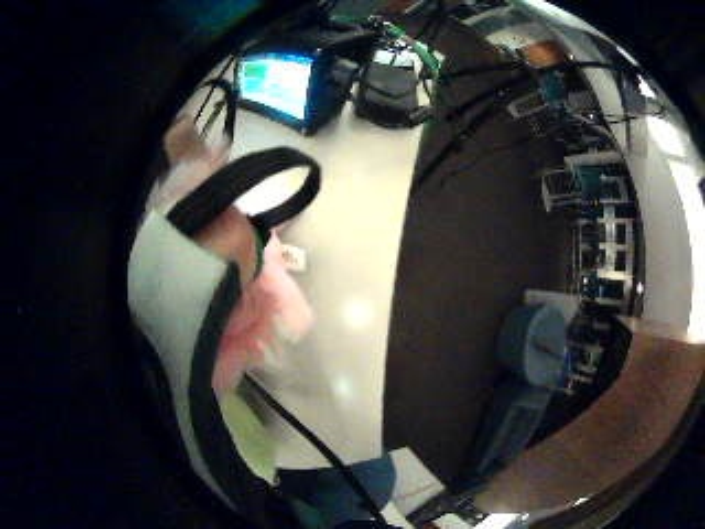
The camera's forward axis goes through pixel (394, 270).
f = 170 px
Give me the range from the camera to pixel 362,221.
15.7 cm
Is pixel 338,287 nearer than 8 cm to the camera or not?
no
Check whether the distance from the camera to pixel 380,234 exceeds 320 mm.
no
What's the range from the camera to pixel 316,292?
14.3 cm
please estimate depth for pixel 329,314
14.9 cm
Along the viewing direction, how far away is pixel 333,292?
15.0 cm
